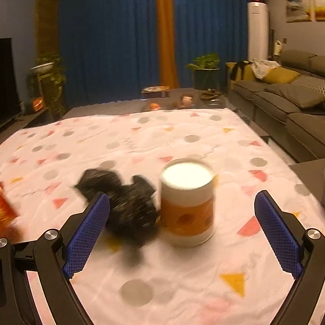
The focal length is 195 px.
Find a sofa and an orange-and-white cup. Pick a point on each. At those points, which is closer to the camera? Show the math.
Sofa: pixel (321, 134), depth ≈ 105.7 cm
Orange-and-white cup: pixel (187, 201), depth ≈ 17.3 cm
Comparison: 17.3 < 105.7
Closer: orange-and-white cup
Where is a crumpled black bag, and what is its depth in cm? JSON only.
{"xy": [122, 205], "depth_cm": 18.5}
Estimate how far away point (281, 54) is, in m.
2.48
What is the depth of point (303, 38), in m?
2.07
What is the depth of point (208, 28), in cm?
283.9
